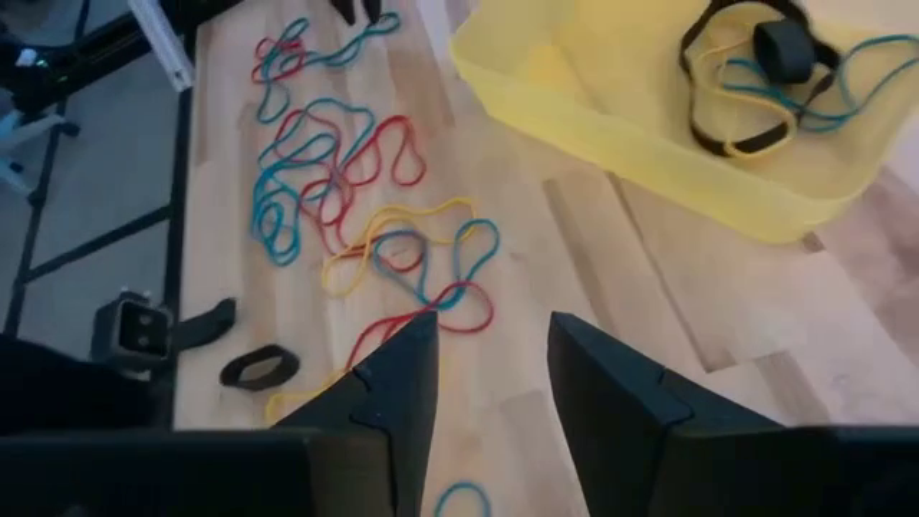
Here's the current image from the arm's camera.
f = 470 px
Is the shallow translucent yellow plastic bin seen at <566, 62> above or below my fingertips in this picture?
above
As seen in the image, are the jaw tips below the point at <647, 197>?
yes
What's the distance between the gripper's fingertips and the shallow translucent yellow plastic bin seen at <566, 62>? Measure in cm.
31.7 cm
